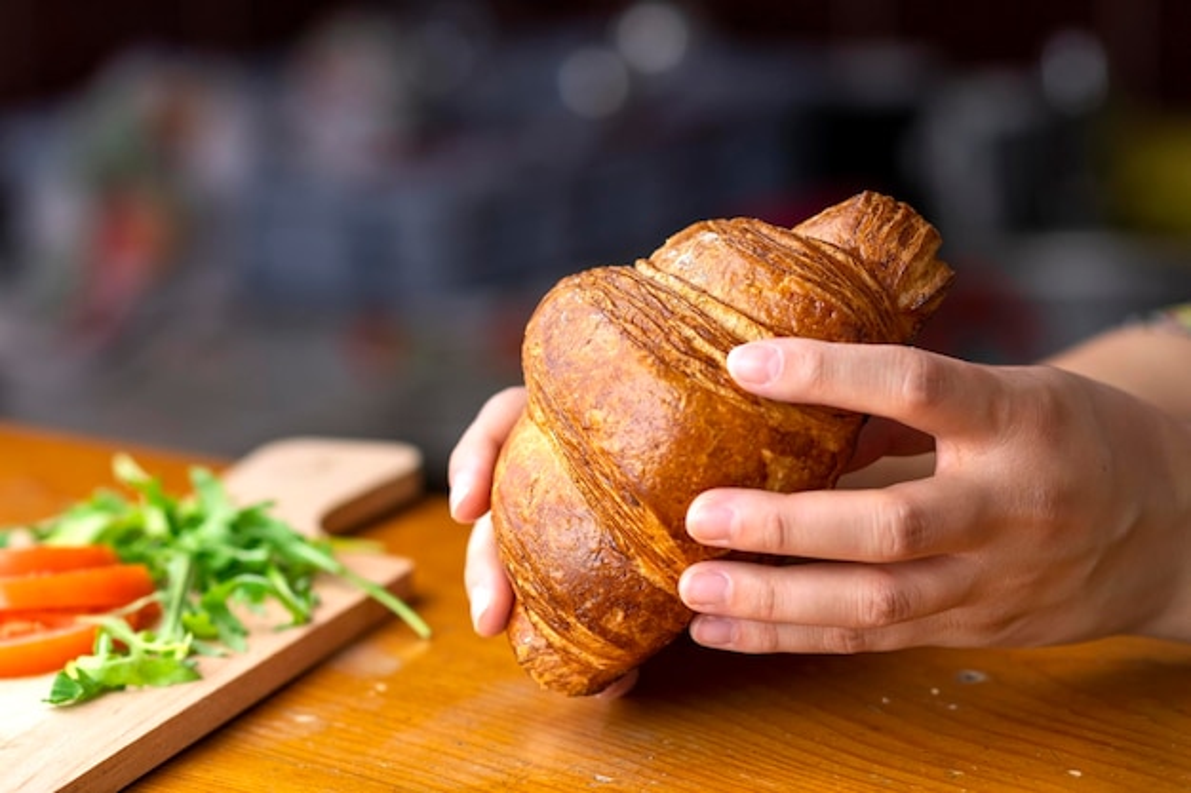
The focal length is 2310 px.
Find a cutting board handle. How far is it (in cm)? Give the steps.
Pixel: (328, 480)
Opposite edges: (223, 482), (423, 478)
Size in pixels = √((423 − 223)² + (482 − 478)²) = 200 px
Physical size ≈ 7.1 cm
Depth = focal length × physical size / size in pixels = 2310 × 7.1 / 200 = 82.0 cm
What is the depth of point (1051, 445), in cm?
58.0
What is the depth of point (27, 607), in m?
0.66
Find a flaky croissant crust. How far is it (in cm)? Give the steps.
Pixel: (680, 417)
Opposite edges: (508, 634), (866, 193)
Size in pixels = √((866 − 508)² + (634 − 193)²) = 568 px
Physical size ≈ 14.4 cm
Depth = focal length × physical size / size in pixels = 2310 × 14.4 / 568 = 58.6 cm
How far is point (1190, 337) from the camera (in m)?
0.77
